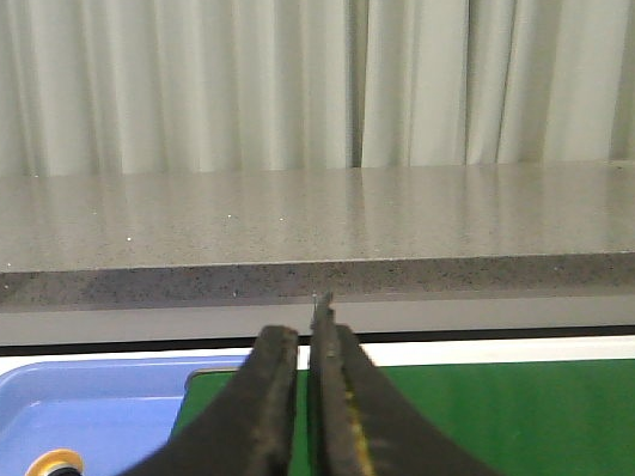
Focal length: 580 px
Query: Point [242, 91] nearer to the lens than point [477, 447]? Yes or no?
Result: No
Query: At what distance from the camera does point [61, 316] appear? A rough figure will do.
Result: The depth is 25in.
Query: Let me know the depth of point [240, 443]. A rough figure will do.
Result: 3in or so.
